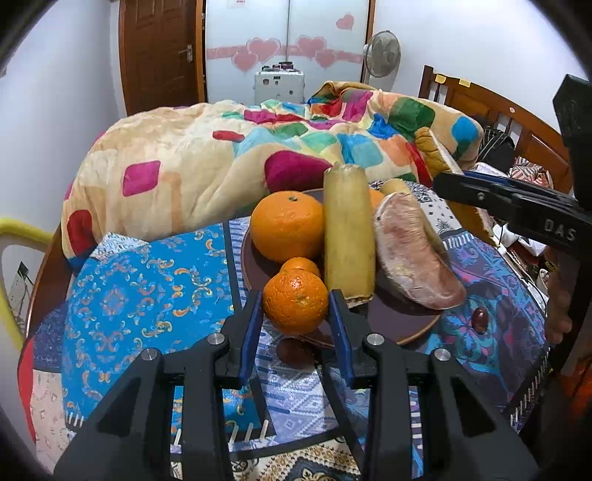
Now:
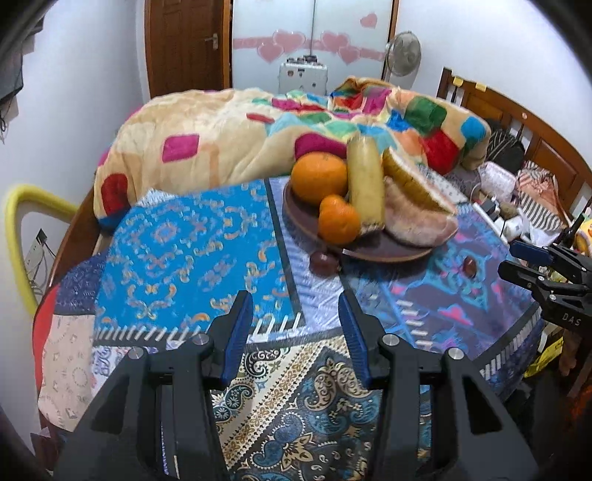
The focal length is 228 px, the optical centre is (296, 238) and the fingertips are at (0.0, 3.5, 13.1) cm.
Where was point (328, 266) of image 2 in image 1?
[301, 356]
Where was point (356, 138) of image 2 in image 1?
[336, 168]
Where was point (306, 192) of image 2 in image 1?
[269, 250]
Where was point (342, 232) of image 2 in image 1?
[306, 319]
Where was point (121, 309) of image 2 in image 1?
[80, 396]
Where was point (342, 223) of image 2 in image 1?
[304, 307]
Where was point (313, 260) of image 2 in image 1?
[281, 349]
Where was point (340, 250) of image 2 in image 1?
[312, 340]
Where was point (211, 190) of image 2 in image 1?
[163, 241]
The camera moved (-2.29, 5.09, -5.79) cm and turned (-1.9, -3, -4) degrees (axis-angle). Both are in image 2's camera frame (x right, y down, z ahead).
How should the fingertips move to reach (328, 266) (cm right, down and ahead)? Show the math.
Same point in image 1: (301, 356)
Lens distortion: too large to triangulate
Depth ≈ 19.3 cm
Right of the camera = (x − centre x) × depth / focal length = (328 − 296) × 19.3 / 228 = 2.7 cm
Down from the camera = (y − centre y) × depth / focal length = (266 − 238) × 19.3 / 228 = 2.4 cm
Offset = (right, down, depth) − fingertips = (2.7, 2.4, 19.3) − (0.0, 3.5, 13.1) = (2.7, -1.1, 6.2) cm
If I closed now, would that point be between the fingertips? no
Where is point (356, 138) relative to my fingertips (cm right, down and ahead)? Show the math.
Same point in image 1: (336, 168)
Lens distortion: too large to triangulate
Depth ≈ 22.1 cm
Right of the camera ≈ 6.4 cm
Down from the camera ≈ -10.6 cm
Offset = (right, down, depth) − fingertips = (6.4, -10.6, 22.1) − (0.0, 3.5, 13.1) = (6.4, -14.1, 9.0) cm
If I closed now, would that point be between the fingertips? no
